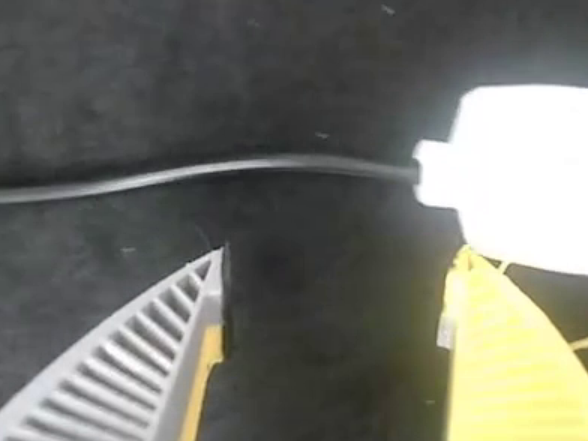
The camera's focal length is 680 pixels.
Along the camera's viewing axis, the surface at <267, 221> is 13.6 cm out.
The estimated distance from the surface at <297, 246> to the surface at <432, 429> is 5.0 cm.
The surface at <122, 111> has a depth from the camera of 12.7 cm.
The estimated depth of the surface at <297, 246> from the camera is 13.8 cm.
